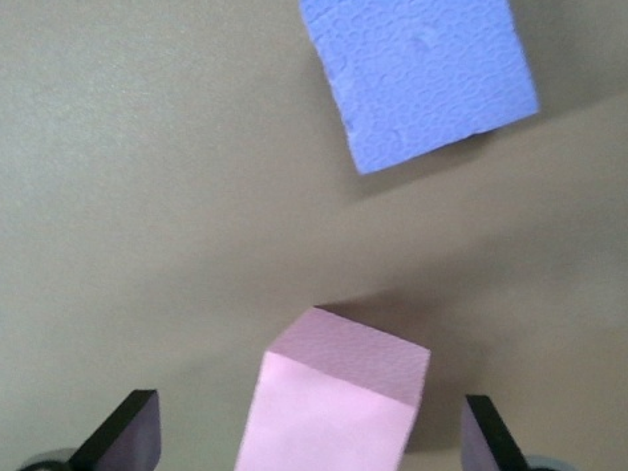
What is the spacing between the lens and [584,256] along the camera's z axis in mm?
214

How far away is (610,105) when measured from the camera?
19.5 centimetres

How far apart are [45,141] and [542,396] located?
0.871ft

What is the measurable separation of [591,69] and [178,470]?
290mm

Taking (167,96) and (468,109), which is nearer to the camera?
(468,109)

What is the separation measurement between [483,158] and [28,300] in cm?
24.5

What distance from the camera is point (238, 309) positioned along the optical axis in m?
0.258

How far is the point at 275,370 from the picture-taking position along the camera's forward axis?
0.191m

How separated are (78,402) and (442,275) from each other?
21.6 cm

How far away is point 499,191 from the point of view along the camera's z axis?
0.214m

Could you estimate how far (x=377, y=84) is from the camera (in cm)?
15.6

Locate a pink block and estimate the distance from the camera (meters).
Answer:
[335, 431], 0.187 meters

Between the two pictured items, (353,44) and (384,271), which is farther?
(384,271)

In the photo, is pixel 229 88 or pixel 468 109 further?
pixel 229 88

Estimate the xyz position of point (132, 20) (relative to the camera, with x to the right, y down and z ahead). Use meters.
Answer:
(-0.079, -0.094, 0.226)

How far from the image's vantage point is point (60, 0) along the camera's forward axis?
0.230 meters

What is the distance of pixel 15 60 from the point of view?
9.59 inches

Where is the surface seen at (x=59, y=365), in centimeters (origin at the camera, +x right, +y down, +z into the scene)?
(-14.1, 7.2, 29.3)
